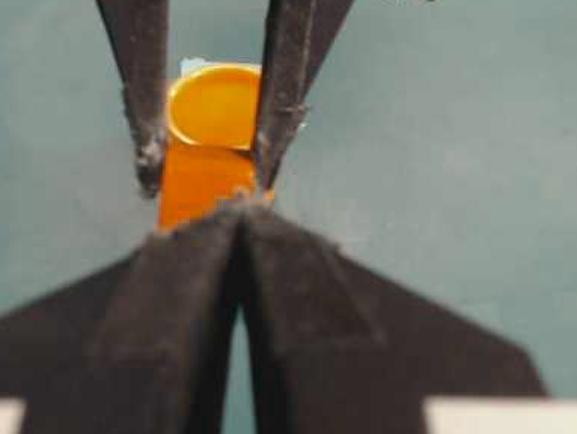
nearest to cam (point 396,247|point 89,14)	Point 396,247.
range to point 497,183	31.7 cm.
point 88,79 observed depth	33.0 cm.
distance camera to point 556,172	32.1 cm.
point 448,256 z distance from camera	29.8 cm.
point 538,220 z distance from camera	30.8 cm.
